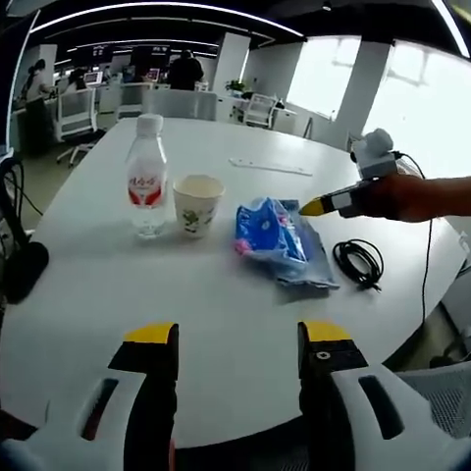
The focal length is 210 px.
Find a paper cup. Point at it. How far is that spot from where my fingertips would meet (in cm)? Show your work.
Where the fingertips would meet: pixel (234, 314), depth ≈ 12.4 cm
Paper cup: pixel (203, 210), depth ≈ 27.8 cm
Forward = object depth - fingertip depth = 27.8 - 12.4 = 15.4 cm
Right of the fingertips ≈ -4.5 cm
Down from the fingertips ≈ -8.2 cm
Distance = √(forward² + right² + down²) = √(15.4² + (-4.5)² + (-8.2)²) = 18.0 cm
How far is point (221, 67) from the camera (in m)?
4.433
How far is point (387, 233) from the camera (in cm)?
50.2
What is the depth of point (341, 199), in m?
0.288
